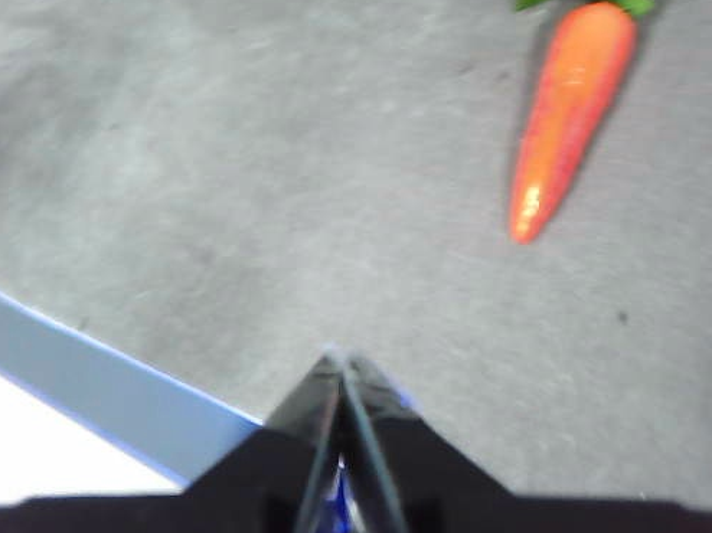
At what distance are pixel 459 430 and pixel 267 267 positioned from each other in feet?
0.516

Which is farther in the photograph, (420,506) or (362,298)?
(362,298)

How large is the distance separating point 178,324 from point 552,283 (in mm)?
237

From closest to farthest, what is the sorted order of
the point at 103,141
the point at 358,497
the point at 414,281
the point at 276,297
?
1. the point at 358,497
2. the point at 414,281
3. the point at 276,297
4. the point at 103,141

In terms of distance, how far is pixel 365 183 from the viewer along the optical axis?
41.4 cm

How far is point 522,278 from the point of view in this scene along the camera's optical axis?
36.3 cm

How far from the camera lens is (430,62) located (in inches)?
16.86

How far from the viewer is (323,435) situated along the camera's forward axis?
0.322 ft

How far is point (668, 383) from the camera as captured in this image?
32.4cm

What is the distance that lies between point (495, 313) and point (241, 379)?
0.158 m

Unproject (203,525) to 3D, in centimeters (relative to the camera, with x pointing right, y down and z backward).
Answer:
(-1.3, 2.2, -5.5)

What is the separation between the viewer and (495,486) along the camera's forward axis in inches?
3.33

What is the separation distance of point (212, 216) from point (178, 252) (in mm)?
34

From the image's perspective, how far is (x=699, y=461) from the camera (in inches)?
12.18

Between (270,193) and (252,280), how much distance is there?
0.061 meters

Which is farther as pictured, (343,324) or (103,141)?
(103,141)

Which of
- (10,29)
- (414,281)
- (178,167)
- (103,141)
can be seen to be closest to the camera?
(414,281)

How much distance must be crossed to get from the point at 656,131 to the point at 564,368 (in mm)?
143

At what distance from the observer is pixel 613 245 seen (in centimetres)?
35.2

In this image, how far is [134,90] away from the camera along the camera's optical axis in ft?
1.670

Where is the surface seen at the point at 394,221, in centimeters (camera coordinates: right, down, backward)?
(2.4, -2.8, -39.9)

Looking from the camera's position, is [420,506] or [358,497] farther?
[358,497]

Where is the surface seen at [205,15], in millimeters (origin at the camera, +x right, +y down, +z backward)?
(-120, -201, -511)
